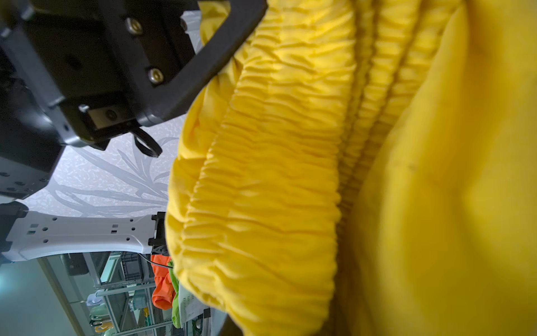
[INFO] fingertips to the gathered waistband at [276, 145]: 0.066 m.
